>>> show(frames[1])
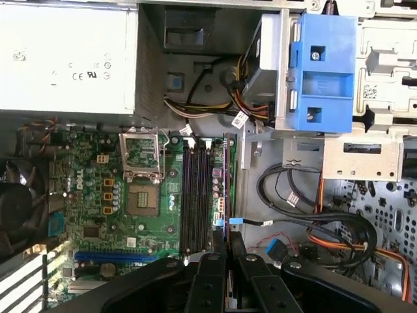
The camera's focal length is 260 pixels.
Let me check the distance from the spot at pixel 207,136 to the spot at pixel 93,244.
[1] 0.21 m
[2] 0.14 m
[1] 0.21 m
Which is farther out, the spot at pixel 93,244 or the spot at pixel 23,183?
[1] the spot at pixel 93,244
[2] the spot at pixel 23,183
[1] the spot at pixel 93,244
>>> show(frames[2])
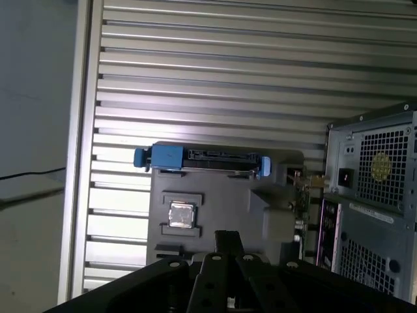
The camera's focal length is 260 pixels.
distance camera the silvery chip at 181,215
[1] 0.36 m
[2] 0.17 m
[1] 0.36 m
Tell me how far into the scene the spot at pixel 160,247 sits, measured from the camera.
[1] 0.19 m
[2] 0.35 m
[2] 0.35 m
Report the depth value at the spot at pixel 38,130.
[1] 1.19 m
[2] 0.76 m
[1] 1.19 m
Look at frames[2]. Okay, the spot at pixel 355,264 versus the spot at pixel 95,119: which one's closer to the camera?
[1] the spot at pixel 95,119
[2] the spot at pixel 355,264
[2] the spot at pixel 355,264
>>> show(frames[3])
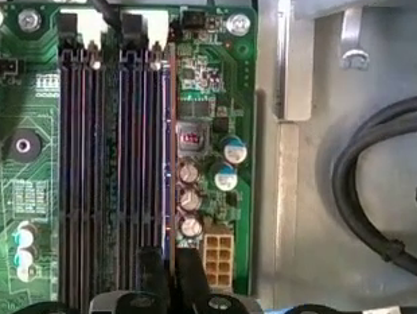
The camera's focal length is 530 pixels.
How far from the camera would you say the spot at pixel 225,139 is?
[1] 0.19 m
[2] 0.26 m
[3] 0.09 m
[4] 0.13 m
[1] 0.19 m
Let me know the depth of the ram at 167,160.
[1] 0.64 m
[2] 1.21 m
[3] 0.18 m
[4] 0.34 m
[3] 0.18 m
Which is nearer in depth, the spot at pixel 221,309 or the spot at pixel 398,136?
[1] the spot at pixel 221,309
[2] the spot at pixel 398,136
[1] the spot at pixel 221,309
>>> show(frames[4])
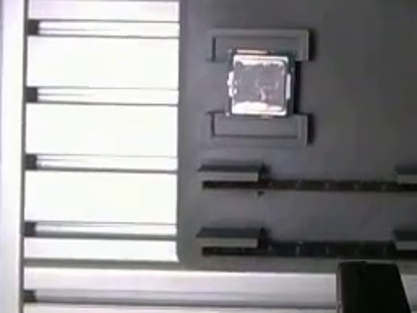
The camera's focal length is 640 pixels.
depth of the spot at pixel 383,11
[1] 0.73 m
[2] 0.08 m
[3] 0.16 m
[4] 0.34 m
[4] 0.34 m
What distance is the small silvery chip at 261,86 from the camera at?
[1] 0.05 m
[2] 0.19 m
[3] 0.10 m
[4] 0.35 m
[4] 0.35 m
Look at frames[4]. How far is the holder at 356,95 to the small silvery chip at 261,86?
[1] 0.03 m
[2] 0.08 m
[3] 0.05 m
[3] 0.05 m
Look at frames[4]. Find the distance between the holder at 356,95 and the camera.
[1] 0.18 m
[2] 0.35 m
[2] 0.35 m
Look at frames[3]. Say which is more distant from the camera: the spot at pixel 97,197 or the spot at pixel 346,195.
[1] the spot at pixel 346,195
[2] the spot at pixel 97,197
[1] the spot at pixel 346,195
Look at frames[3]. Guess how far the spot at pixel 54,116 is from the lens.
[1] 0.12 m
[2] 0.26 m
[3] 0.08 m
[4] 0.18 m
[4] 0.18 m
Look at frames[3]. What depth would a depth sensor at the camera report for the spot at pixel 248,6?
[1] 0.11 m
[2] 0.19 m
[2] 0.19 m
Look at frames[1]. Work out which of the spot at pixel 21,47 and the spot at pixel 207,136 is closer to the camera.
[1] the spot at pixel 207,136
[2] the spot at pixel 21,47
[2] the spot at pixel 21,47
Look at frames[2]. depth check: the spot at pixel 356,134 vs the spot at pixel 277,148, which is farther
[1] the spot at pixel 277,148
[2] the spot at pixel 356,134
[1] the spot at pixel 277,148
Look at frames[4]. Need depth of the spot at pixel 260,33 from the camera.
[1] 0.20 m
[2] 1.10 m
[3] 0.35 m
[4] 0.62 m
[3] 0.35 m
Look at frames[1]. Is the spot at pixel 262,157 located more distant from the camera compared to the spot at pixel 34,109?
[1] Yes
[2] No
[1] Yes
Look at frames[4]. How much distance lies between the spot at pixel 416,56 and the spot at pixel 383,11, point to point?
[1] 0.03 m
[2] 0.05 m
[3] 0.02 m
[1] 0.03 m
